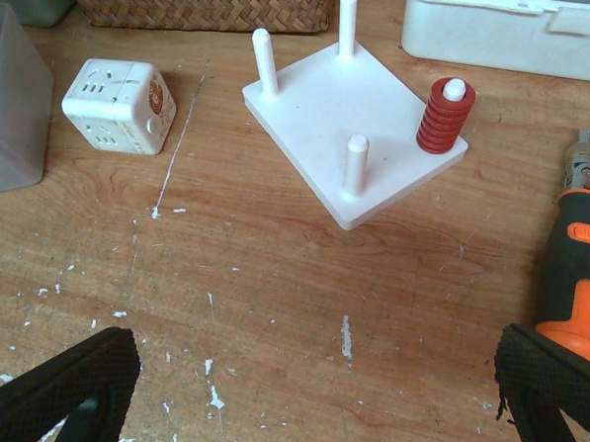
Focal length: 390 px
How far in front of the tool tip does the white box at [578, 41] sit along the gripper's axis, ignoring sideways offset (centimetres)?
27.2 centimetres
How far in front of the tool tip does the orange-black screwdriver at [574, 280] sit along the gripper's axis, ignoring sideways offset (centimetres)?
11.7 centimetres
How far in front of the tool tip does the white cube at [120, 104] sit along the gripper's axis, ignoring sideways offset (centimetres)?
20.8 centimetres
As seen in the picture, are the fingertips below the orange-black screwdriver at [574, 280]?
Yes
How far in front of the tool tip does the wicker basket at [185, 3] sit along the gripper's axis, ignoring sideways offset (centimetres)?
33.8 centimetres
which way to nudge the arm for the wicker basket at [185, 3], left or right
Left
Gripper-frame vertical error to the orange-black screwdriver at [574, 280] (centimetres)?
Down 6.6 centimetres
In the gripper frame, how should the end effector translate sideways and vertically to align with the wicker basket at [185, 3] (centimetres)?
Left 12.8 centimetres / up 8.6 centimetres
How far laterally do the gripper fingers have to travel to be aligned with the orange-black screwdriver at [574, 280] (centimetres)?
Right 15.3 centimetres
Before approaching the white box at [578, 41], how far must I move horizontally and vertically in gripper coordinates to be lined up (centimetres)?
Right 21.0 centimetres / up 5.7 centimetres
